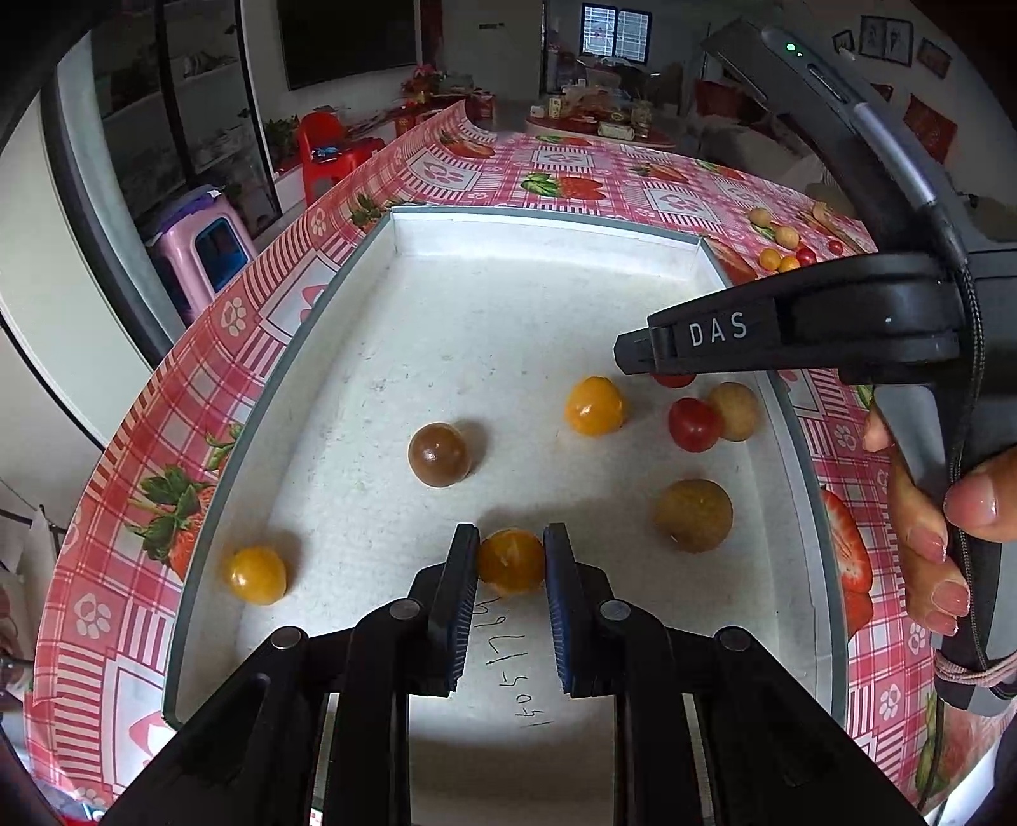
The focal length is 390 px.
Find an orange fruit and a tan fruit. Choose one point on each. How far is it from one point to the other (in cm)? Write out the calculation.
Orange fruit: pixel (510, 561), depth ≈ 10.7 cm
Tan fruit: pixel (736, 410), depth ≈ 14.5 cm
Difference in the image plane ≈ 10.5 cm
Depth difference = 14.5 − 10.7 = 3.8 cm
Straight-line distance = √(difference in the image plane² + depth difference²) = √(10.5² + 3.8²) = 11.2 cm
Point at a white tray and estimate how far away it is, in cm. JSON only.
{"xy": [547, 299], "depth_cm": 21.1}
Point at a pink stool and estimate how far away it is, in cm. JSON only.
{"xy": [204, 245], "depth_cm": 83.3}
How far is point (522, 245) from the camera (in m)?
0.232
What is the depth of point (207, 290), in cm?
88.7
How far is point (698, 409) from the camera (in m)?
0.145
